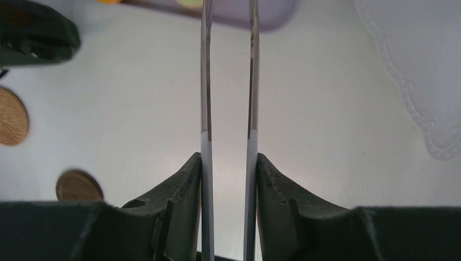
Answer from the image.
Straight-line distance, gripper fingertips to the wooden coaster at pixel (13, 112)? 42 centimetres.
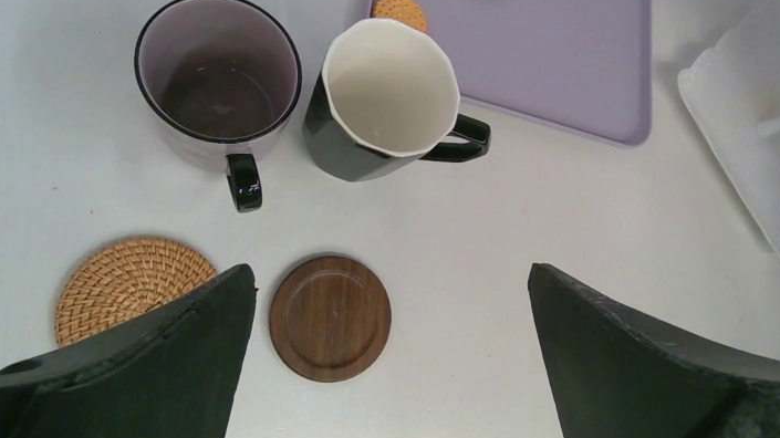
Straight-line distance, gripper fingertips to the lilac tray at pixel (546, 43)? 39 centimetres.
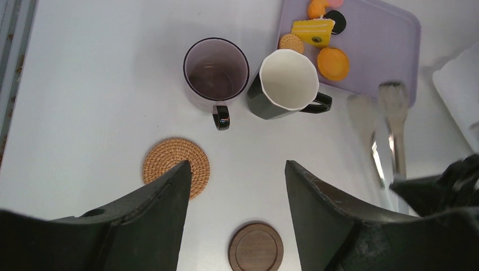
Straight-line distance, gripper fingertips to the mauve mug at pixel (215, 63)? 28 centimetres.
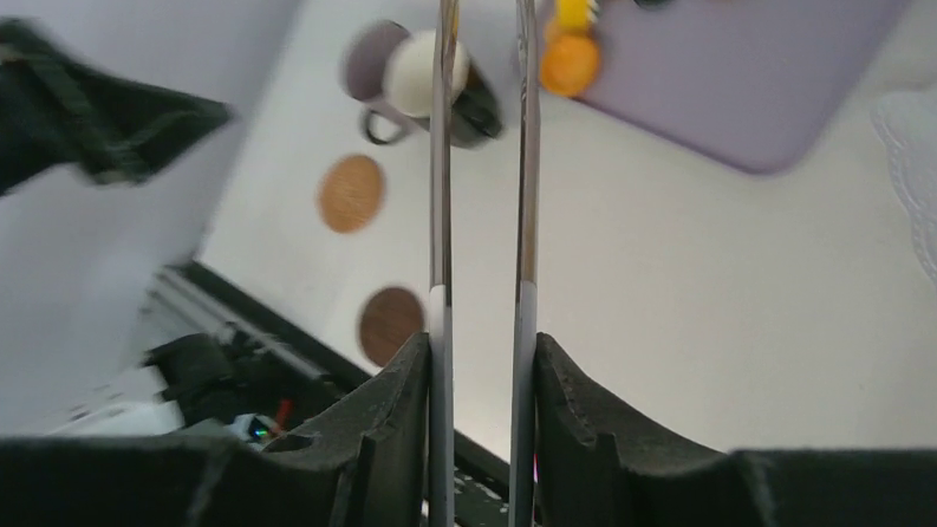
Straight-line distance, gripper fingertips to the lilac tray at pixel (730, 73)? 43 centimetres.
